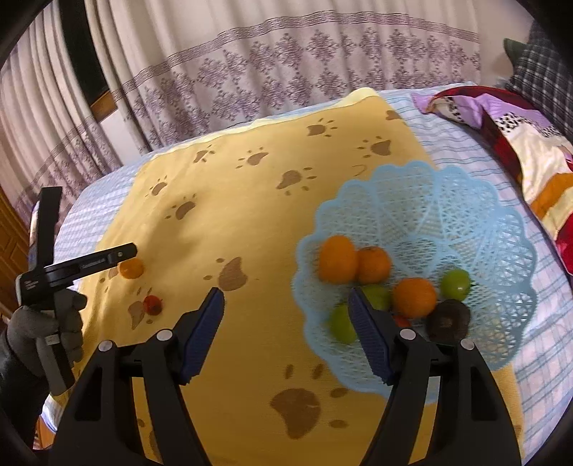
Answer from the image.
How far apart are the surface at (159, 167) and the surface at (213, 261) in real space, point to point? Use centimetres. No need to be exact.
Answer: roughly 39 centimetres
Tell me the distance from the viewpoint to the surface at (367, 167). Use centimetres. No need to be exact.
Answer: Estimated at 29 centimetres.
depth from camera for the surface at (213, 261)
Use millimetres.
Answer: I'd say 267 millimetres.
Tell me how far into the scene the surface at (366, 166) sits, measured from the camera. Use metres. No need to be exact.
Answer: Somewhere near 0.29 metres.
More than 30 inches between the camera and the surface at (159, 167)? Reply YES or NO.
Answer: NO
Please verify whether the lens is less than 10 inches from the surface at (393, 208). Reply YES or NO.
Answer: YES
